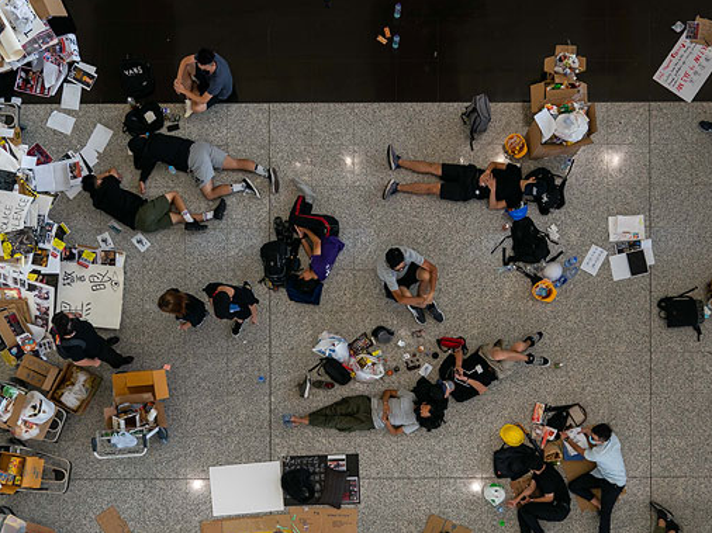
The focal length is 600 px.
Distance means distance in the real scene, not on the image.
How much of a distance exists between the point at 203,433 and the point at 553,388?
3384 millimetres

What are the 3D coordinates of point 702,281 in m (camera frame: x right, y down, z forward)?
(3.35, 0.15, 5.91)

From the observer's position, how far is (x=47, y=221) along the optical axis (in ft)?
18.2

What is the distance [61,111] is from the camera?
18.9 feet

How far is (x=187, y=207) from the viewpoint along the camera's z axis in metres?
5.78

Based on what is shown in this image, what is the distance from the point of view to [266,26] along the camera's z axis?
5831 millimetres

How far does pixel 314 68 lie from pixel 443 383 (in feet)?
10.6

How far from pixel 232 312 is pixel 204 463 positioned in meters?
1.55

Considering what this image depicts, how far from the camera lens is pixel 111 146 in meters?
5.77

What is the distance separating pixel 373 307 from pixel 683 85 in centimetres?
369

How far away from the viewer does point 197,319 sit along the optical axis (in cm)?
544

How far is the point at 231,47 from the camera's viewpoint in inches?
229

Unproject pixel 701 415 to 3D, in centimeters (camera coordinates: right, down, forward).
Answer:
(333, 144, 589)

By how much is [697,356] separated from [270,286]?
13.6ft

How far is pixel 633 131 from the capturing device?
5897mm

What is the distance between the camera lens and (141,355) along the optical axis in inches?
226

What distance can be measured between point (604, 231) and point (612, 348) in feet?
3.70

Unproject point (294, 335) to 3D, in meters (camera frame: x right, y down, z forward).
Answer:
(-0.59, 0.66, 5.77)
